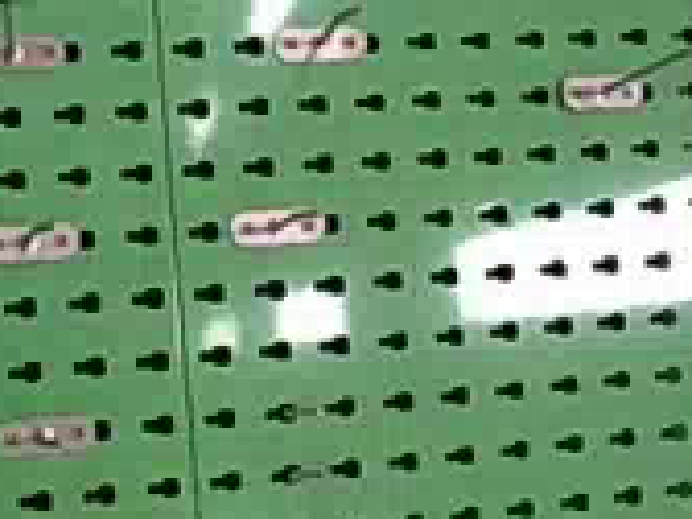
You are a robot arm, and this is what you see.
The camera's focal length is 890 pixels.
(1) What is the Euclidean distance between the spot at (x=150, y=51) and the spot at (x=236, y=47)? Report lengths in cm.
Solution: ~8.3 cm
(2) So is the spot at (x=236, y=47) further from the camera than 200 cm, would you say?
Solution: No
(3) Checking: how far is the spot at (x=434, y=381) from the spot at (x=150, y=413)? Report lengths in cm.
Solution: It's about 26.8 cm.
